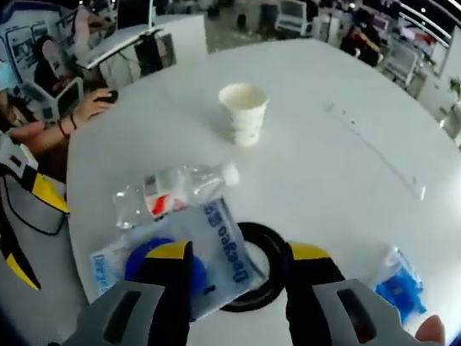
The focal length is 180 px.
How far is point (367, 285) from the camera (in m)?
0.150
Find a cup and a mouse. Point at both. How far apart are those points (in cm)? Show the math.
Cup: pixel (243, 113), depth ≈ 22.8 cm
Mouse: pixel (108, 99), depth ≈ 37.9 cm
Offset in the image plane ≈ 37.9 cm
Depth offset = 37.9 − 22.8 = 15.1 cm
Distance = √(offset in the image plane² + depth offset²) = √(37.9² + 15.1²) = 40.8 cm
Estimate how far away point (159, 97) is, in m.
0.391
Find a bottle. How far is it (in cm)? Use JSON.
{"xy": [174, 192], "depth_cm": 18.8}
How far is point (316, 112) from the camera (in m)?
0.344
